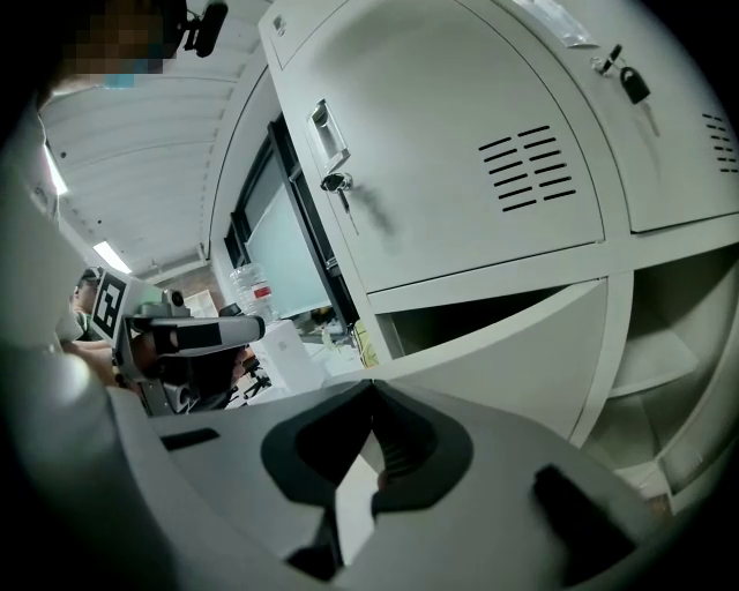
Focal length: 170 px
pixel (323, 348)/pixel (473, 218) closer to camera = pixel (473, 218)
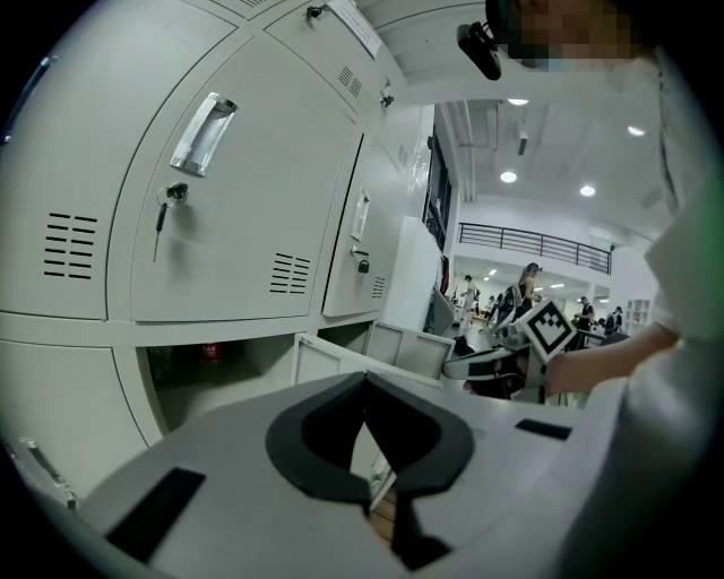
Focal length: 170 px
pixel (422, 137)/pixel (213, 357) closer to camera = pixel (213, 357)
